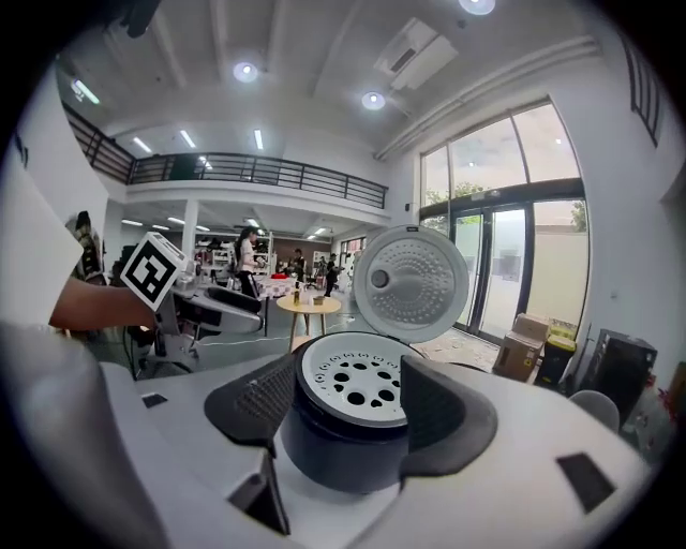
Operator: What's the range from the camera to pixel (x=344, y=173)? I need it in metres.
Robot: 5.15
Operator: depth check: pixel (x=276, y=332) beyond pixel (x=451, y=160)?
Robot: no
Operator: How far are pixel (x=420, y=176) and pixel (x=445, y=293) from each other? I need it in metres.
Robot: 5.73
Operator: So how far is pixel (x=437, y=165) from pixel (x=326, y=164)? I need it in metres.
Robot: 3.59
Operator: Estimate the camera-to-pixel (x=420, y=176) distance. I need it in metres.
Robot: 4.48
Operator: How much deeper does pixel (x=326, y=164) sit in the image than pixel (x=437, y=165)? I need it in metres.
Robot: 1.01
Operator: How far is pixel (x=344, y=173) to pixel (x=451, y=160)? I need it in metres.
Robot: 3.45
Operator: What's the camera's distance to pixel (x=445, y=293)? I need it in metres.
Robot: 0.35
